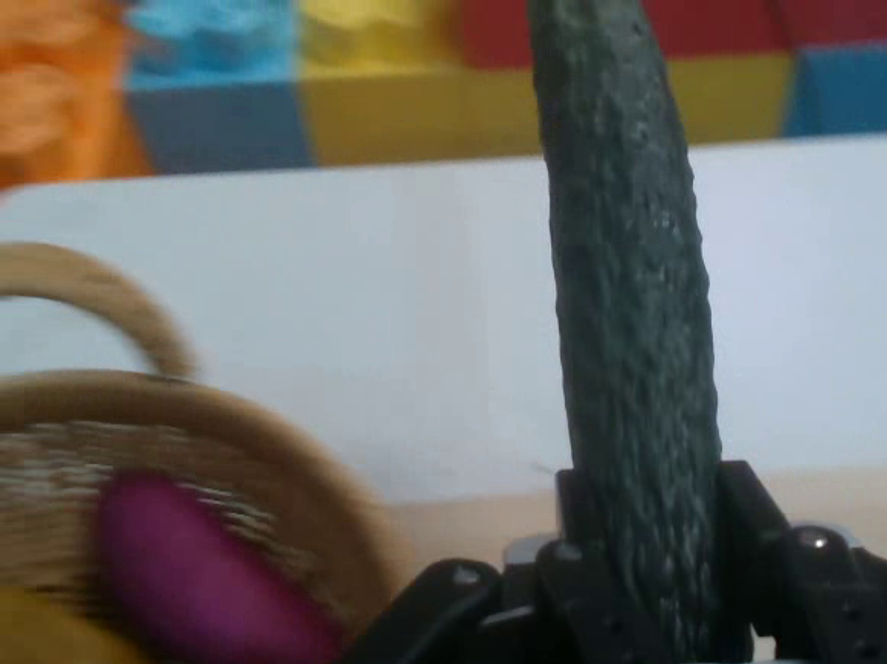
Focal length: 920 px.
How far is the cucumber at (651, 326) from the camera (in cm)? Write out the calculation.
Actual size ≈ 2.7 cm
Edge pixels: (560, 336), (710, 321)
Size in pixels = √((710 − 560)² + (336 − 321)²) = 151 px
Depth = focal length × actual size / size in pixels = 920 × 2.7 / 151 = 16.5 cm
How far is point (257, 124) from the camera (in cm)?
83.1
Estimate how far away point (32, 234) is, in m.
0.52
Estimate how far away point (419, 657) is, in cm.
11.8
